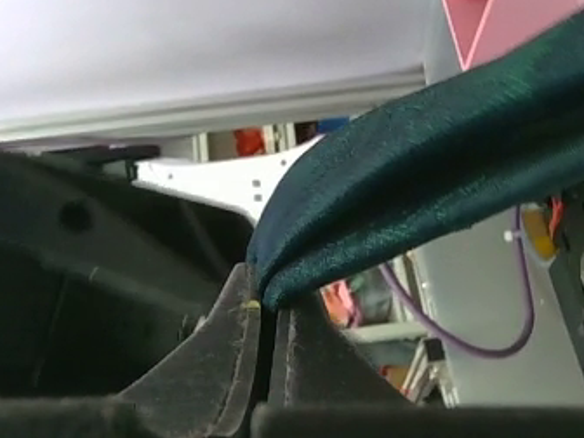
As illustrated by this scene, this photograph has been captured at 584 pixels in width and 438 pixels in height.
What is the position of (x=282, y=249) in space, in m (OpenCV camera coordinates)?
(-0.002, 0.005, 0.125)

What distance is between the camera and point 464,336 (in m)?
0.784

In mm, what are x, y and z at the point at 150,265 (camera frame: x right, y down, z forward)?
(-36, 12, 175)

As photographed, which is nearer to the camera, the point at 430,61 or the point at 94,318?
the point at 94,318

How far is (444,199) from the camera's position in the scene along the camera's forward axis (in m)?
0.113

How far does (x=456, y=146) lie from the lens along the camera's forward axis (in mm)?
111

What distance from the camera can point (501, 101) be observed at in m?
0.106

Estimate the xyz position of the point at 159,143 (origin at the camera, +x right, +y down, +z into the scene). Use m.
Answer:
(-0.156, -0.089, 0.805)

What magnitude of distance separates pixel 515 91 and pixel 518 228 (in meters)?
0.462

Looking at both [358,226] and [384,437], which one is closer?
[384,437]

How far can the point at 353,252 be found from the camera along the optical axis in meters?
0.118

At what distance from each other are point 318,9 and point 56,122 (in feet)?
1.094

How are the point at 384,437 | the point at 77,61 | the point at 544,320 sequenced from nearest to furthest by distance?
1. the point at 384,437
2. the point at 544,320
3. the point at 77,61

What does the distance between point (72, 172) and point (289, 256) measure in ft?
0.288

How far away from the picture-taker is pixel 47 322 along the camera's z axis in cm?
19.8

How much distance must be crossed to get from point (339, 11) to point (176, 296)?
58.7 centimetres

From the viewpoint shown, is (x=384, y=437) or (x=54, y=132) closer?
(x=384, y=437)

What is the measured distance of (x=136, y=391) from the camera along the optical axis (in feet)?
0.269

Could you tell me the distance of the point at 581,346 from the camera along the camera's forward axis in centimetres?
46.3

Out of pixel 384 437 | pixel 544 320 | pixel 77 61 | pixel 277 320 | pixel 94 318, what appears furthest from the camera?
pixel 77 61

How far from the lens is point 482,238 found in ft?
2.172

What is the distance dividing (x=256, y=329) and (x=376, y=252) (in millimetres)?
26

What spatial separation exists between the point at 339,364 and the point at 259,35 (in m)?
0.670
